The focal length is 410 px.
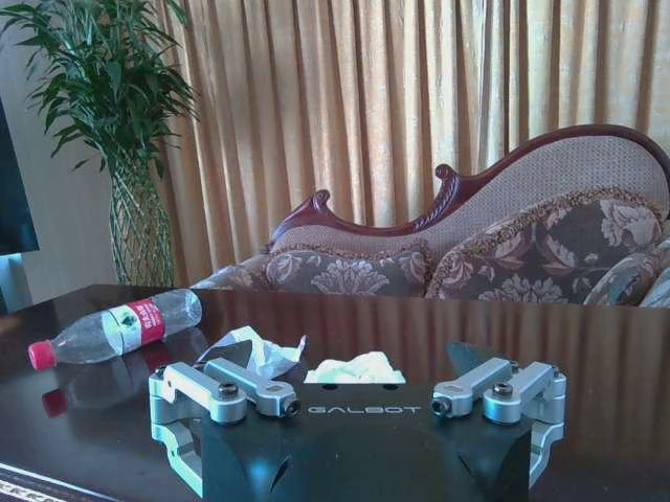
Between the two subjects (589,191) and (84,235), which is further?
(84,235)

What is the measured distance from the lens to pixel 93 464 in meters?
0.338

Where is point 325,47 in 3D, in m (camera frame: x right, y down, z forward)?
(-0.029, -1.159, 2.296)

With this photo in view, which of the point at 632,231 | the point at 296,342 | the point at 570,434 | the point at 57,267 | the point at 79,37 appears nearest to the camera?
the point at 570,434

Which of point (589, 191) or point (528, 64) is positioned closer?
point (589, 191)

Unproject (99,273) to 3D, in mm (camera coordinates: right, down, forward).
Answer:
(-1636, 145, 2893)

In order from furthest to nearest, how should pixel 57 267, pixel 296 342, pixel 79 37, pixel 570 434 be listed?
pixel 57 267, pixel 79 37, pixel 296 342, pixel 570 434

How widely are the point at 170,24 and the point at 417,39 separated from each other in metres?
1.568

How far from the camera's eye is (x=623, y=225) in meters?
1.286

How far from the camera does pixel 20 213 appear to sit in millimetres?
2170

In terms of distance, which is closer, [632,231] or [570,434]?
[570,434]

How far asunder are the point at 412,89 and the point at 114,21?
5.107 feet

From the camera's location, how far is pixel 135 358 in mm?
525

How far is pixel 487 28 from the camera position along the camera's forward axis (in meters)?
1.997

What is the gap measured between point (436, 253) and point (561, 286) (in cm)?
46.1

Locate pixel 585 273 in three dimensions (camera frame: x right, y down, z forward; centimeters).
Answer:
(83.1, 6.6, 132.4)

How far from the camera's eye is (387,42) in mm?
2174

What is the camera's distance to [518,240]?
55.96 inches

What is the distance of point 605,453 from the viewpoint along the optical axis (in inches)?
11.95

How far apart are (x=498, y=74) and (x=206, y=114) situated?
69.01 inches

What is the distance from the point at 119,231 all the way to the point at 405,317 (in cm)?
195.9

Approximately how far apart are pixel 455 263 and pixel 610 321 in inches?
38.96

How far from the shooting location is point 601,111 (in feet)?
6.404
